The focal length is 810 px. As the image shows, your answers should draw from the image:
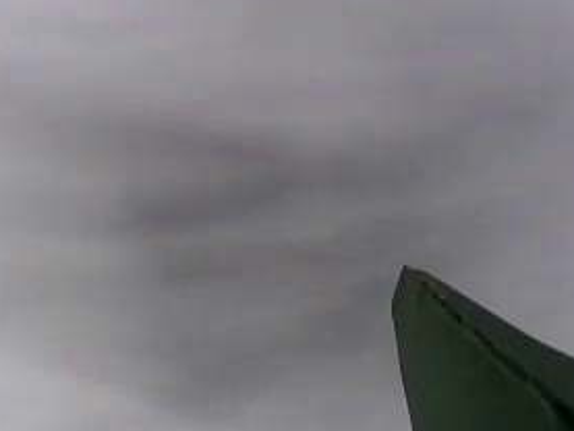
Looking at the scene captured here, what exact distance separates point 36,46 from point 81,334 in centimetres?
9.0

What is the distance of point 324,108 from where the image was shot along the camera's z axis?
0.738 feet

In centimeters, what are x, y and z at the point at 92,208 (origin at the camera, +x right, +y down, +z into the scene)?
(-5.8, -0.2, 23.7)

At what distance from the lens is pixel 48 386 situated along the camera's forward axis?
0.258m

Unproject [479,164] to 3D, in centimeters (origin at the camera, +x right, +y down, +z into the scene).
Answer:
(5.3, -1.4, 22.9)

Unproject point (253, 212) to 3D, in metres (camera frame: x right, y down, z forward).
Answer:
(-0.010, -0.001, 0.236)

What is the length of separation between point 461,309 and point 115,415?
0.170 metres

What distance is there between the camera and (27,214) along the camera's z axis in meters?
0.238

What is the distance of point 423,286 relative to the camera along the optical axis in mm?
136

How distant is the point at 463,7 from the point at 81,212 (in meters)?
0.121

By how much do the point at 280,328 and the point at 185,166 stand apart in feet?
0.189

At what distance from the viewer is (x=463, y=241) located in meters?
0.237

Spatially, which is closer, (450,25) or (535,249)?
(450,25)

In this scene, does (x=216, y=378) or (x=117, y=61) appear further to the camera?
(x=216, y=378)

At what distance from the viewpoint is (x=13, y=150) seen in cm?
23.1

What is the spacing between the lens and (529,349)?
4.21 inches

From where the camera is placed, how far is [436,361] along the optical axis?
12.7cm

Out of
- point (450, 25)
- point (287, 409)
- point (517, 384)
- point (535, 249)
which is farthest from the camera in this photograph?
point (287, 409)

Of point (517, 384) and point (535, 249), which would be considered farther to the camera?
point (535, 249)

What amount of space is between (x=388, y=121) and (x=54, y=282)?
4.38 inches

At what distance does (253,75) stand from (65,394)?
121 millimetres

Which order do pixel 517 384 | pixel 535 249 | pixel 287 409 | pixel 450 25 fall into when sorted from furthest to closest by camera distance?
pixel 287 409 > pixel 535 249 > pixel 450 25 > pixel 517 384

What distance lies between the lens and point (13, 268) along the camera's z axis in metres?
0.244
